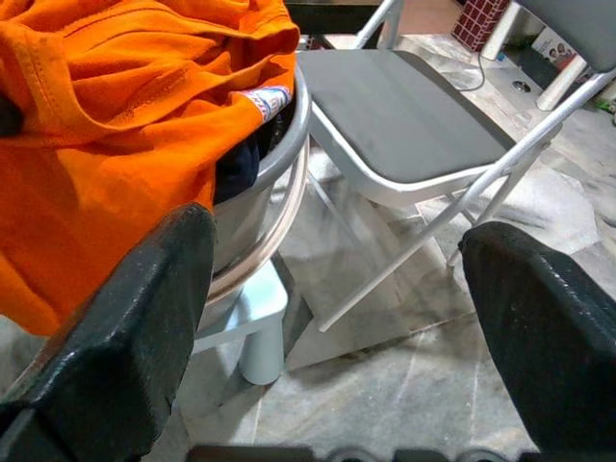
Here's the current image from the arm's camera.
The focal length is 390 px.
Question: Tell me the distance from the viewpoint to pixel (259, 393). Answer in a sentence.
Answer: Pixel (259, 393) lies at roughly 30.3in from the camera.

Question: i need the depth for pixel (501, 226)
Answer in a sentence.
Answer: Pixel (501, 226) is at a depth of 3.7in.

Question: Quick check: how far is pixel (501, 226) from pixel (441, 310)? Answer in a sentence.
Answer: The distance of pixel (501, 226) from pixel (441, 310) is about 36.6in.

